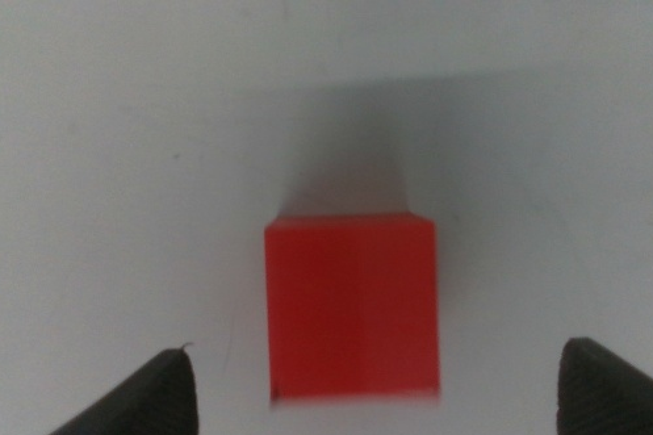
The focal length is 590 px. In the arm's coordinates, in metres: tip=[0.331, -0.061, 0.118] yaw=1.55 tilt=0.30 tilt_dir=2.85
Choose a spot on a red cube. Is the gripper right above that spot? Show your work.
Red cube: at (351, 281)
Going straight down, the gripper lands at: (362, 327)
Error right in the picture ≈ -0.002 m
Error up in the picture ≈ 0.013 m
Picture right, in the arm's axes = (cos(yaw), sin(yaw)) = (cos(1.55), sin(1.55)) = (0.021, 1.000)
Picture up, in the arm's axes = (-sin(yaw), cos(yaw)) = (-1.000, 0.021)
Move = error right × picture right + error up × picture up = -0.002 × (0.021, 1.000) + 0.013 × (-1.000, 0.021) = (-0.013, -0.002) m
Target = tip + move = (0.331, -0.061) + (-0.013, -0.002) = (0.318, -0.063) m
Length of the move = √((-0.013)² + (-0.002)²) = 0.013 m
Lined up (within 0.02 m)? 0.013 < 0.02, so yes
